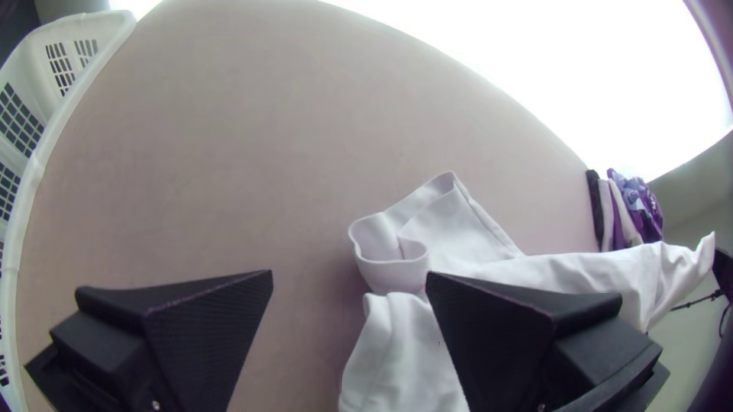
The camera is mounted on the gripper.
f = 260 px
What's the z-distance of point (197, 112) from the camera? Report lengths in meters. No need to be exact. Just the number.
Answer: 0.18
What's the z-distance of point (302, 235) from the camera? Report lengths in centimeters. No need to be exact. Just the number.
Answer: 18
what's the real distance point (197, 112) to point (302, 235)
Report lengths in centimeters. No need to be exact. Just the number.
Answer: 14
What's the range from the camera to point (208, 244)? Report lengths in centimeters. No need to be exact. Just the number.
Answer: 16
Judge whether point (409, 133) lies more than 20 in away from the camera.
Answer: No.
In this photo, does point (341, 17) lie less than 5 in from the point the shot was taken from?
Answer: No.
